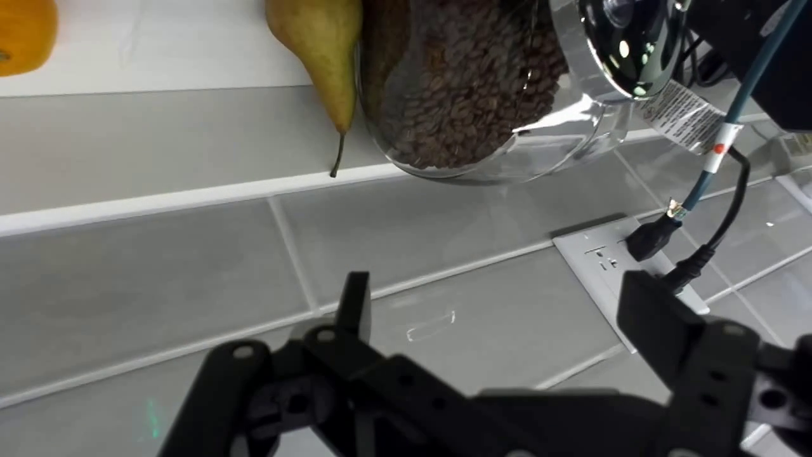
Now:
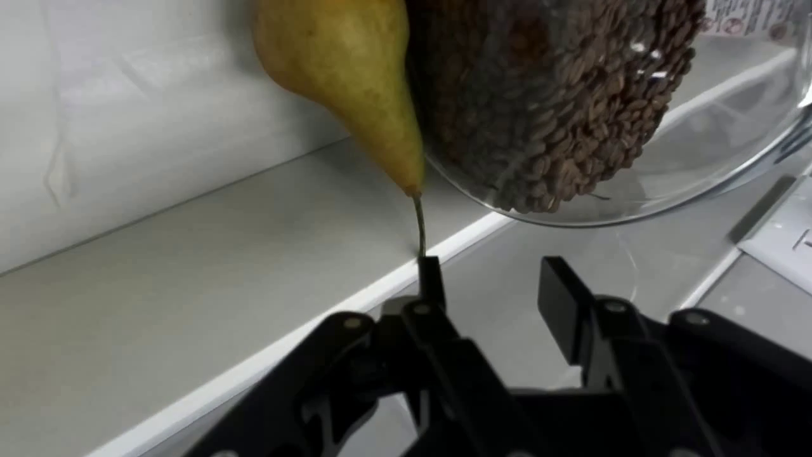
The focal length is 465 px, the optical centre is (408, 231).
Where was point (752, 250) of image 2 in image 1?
[559, 245]
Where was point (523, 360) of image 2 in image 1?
[371, 250]
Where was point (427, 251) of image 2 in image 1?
[338, 170]
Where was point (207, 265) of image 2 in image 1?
[199, 131]
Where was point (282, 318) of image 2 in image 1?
[233, 175]
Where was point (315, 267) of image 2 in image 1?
[264, 155]
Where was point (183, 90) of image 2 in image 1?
[215, 20]
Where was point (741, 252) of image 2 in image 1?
[552, 245]
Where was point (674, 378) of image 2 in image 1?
on the gripper
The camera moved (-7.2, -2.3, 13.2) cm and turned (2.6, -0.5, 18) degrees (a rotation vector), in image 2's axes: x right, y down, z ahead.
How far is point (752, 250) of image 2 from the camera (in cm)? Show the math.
In image 1: (559, 245)
Lens distortion: small
Without the rotation = (559, 245) rotated by (-2.6, 0.5, -18) degrees = (564, 218)
Disparity in x = 564 − 752 = -188 px
Pixels from centre = 564 − 408 = 156 px
Depth = (focal length × move right − pixels from centre × move ahead) ÷ disparity = (465 × (-7.2) − 156 × 13.2) ÷ (-188) = (-3348 − 2059.2) ÷ (-188) = -5407.2 ÷ (-188) = 28.8 cm
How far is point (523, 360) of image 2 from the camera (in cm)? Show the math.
In image 1: (371, 250)
Lens distortion: small
Without the rotation = (371, 250) rotated by (-2.6, 0.5, -18) degrees = (386, 281)
Disparity in x = 386 − 523 = -137 px
Pixels from centre = 386 − 408 = -22 px
Depth = (focal length × move right − pixels from centre × move ahead) ÷ disparity = (465 × (-7.2) − (-22) × 13.2) ÷ (-137) = (-3348 − (-290.4)) ÷ (-137) = -3057.6 ÷ (-137) = 22.3 cm
